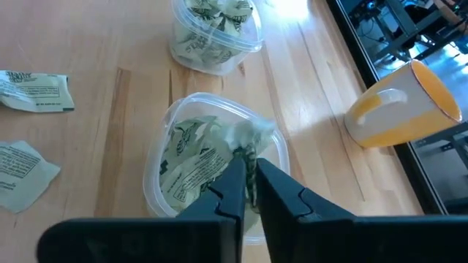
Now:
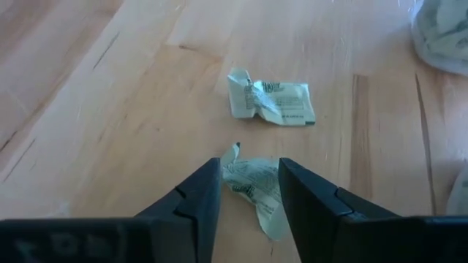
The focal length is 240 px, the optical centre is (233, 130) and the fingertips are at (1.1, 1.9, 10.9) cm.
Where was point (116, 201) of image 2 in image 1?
out of view
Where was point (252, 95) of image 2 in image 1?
out of view
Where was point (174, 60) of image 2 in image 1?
out of view
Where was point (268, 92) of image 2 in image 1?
[16, 82]
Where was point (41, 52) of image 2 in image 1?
out of view
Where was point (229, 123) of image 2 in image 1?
out of view
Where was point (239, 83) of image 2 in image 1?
out of view
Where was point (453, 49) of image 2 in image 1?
[185, 53]
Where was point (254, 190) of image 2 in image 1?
out of view
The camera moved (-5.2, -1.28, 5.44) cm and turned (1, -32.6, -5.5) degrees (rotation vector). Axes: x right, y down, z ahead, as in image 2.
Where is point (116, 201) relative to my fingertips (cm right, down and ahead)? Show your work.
In image 1: out of view, so can't triangulate
Depth ~ 11.8 cm
Right of the camera = (x - centre x) * depth / focal length = (116 - 233) * 11.8 / 240 = -5.8 cm
Down from the camera = (y - centre y) * depth / focal length = (201 - 130) * 11.8 / 240 = 3.5 cm
From the fingertips = (right, down, depth) - fingertips = (-5.8, 3.5, 11.8) - (1.1, 1.9, 10.9) = (-6.9, 1.6, 0.9) cm
Is that point where the fingertips would close? no
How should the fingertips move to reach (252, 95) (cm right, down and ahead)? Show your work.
In image 1: out of view, so can't triangulate
Depth ~ 13.2 cm
Right of the camera = (x - centre x) * depth / focal length = (252 - 233) * 13.2 / 240 = 1.0 cm
Down from the camera = (y - centre y) * depth / focal length = (95 - 130) * 13.2 / 240 = -1.9 cm
From the fingertips = (right, down, depth) - fingertips = (1.0, -1.9, 13.2) - (1.1, 1.9, 10.9) = (-0.1, -3.8, 2.3) cm
Is that point where the fingertips would close? no
